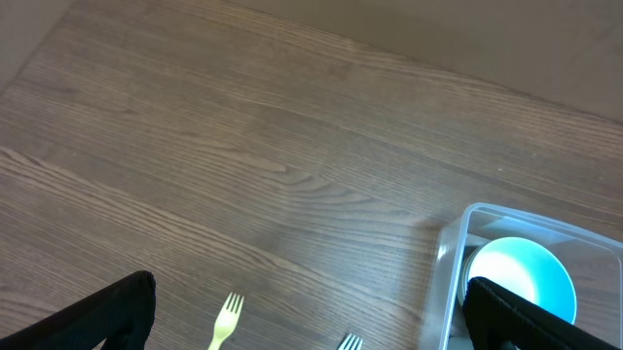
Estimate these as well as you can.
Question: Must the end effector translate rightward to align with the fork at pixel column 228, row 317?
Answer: no

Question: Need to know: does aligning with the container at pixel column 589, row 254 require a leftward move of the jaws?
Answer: no

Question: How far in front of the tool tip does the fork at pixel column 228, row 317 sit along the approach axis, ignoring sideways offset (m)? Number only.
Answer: 0.207

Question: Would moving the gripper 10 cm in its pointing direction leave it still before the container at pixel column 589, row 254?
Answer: yes

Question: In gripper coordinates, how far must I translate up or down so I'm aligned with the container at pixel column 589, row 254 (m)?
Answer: down 0.169

